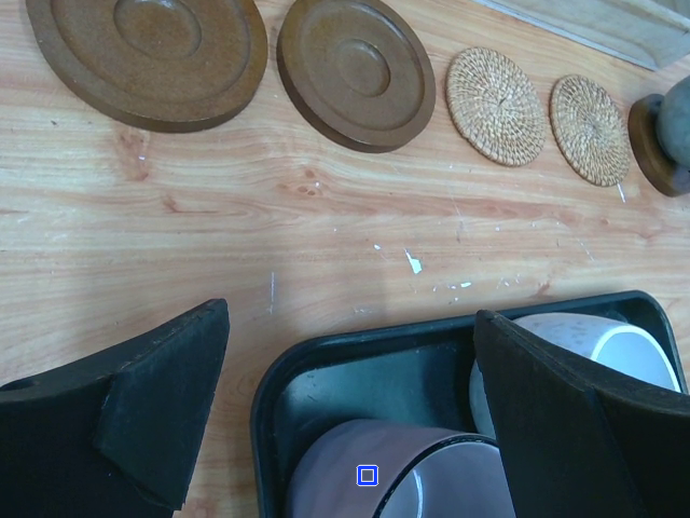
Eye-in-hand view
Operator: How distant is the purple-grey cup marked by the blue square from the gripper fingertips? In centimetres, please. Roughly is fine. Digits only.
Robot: 6
